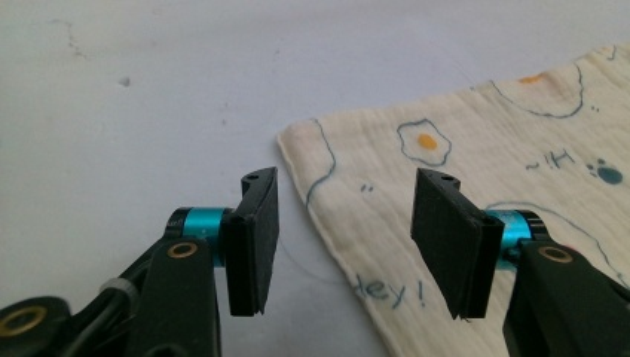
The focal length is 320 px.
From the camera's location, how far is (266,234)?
84 mm

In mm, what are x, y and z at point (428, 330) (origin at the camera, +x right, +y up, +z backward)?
(42, -56, -118)

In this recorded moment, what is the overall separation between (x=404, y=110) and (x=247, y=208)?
0.129 metres

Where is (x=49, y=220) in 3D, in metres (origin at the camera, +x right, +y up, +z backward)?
(-0.103, -0.016, -0.124)

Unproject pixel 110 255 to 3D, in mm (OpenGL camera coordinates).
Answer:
(-76, -28, -119)

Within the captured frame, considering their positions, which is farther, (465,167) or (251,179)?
(465,167)

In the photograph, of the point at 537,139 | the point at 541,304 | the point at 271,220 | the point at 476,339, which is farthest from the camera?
the point at 537,139

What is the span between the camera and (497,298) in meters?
0.110

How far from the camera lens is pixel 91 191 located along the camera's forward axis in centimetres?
13.2

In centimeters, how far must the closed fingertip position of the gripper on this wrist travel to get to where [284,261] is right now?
3.5

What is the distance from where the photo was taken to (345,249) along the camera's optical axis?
0.131m

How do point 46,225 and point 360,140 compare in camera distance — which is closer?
point 46,225

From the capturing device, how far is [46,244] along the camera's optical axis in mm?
119

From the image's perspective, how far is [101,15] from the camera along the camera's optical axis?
0.195 metres

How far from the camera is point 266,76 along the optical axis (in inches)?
7.13

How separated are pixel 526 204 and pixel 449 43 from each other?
0.123 m

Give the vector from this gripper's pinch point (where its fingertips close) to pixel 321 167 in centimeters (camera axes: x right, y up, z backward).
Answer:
(-0.7, 1.3, -3.8)

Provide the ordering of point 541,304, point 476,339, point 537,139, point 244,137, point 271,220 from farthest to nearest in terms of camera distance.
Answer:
point 537,139 → point 244,137 → point 476,339 → point 271,220 → point 541,304

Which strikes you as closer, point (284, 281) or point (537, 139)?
point (284, 281)

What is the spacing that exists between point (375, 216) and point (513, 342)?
77 mm

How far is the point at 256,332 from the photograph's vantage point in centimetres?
11.1

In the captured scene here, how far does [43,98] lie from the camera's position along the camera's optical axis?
0.511ft

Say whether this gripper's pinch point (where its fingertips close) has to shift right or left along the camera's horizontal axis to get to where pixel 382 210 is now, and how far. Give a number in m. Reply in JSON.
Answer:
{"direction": "right", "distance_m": 0.020}

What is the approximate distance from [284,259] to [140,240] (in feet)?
0.184

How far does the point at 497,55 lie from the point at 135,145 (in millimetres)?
228

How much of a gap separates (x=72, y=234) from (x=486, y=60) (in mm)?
247

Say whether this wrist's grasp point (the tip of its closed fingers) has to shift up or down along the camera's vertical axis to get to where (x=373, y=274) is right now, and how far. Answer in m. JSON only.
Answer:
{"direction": "down", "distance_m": 0.030}
